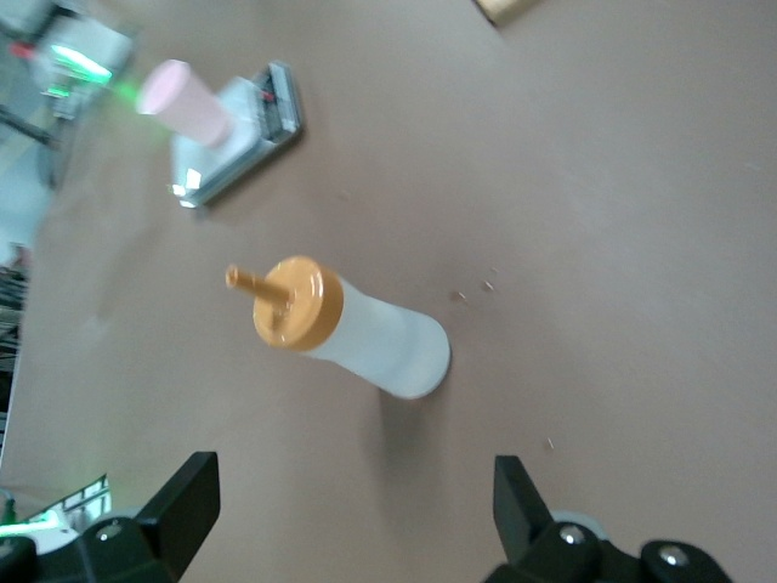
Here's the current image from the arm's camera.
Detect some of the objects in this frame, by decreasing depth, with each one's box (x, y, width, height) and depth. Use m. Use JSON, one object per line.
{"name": "silver digital scale", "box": [170, 61, 132, 148], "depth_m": 0.613}
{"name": "pink cup", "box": [136, 60, 97, 87], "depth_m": 0.543}

